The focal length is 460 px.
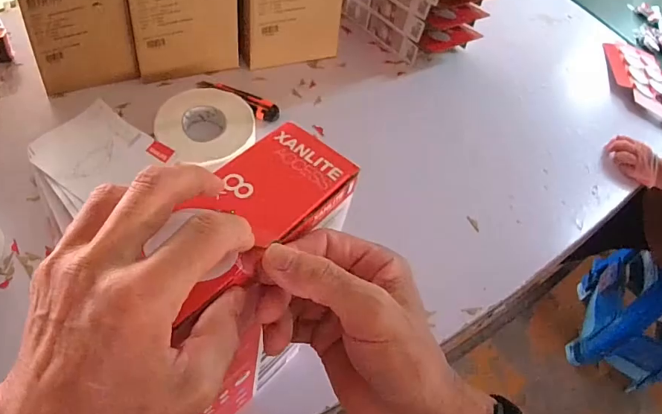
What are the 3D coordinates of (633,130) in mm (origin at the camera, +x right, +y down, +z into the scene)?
(778, -181, 966)

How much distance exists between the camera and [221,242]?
0.614 ft

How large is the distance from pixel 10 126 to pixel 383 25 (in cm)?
79.1

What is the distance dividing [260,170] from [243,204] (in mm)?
25

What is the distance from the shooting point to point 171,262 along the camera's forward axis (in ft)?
0.543

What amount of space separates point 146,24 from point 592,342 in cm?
154.6

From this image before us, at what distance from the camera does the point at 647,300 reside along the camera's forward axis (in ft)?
3.857

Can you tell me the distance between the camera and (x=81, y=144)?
2.026 ft

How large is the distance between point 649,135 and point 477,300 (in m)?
0.789

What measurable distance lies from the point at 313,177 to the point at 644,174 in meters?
0.872

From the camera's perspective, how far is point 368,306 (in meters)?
0.211

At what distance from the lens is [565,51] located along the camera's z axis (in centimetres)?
113.3

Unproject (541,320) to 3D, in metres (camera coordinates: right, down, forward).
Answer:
(0.750, 0.393, 1.459)

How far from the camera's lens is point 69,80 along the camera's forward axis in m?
0.731

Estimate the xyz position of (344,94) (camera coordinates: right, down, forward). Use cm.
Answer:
(2.9, -21.0, 84.2)

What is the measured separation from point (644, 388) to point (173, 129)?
1825 millimetres

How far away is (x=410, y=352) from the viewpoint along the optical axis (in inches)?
8.43

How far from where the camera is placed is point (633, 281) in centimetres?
123.3
